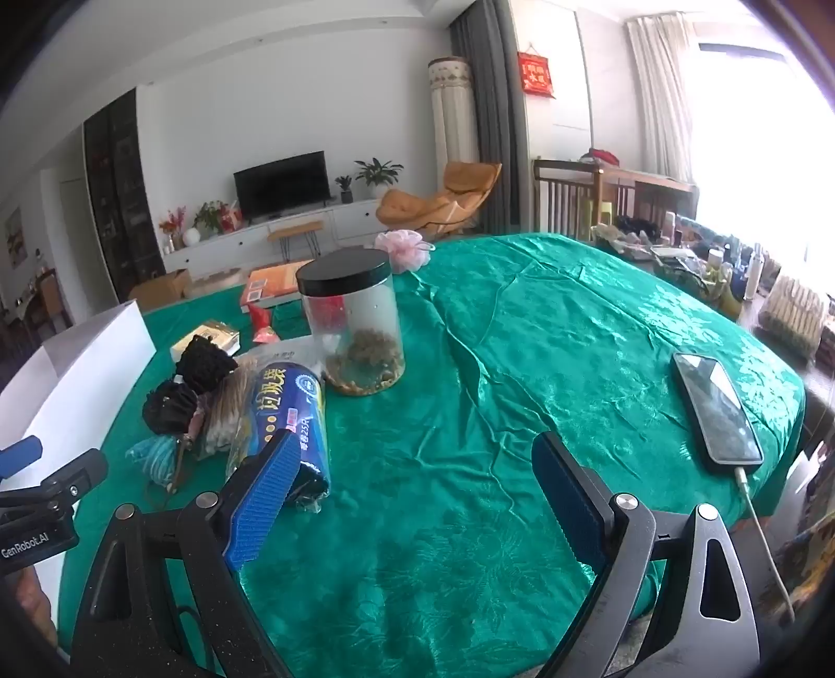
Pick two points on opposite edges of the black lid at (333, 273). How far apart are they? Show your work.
Actual span ~ 7.5 cm
Edges: (297, 282), (389, 260)
Apparent span = sqrt((389 - 297)**2 + (282 - 260)**2) = 95 px
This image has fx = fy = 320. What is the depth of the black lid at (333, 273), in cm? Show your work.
Distance = focal length * actual span / apparent span = 320 * 7.5 / 95 = 25.3 cm
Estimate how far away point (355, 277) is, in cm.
23.1
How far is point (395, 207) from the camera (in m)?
2.106
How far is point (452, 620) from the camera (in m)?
0.120
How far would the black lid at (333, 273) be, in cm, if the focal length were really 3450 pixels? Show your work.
Distance = focal length * actual span / apparent span = 3450 * 7.5 / 95 = 272.4 cm
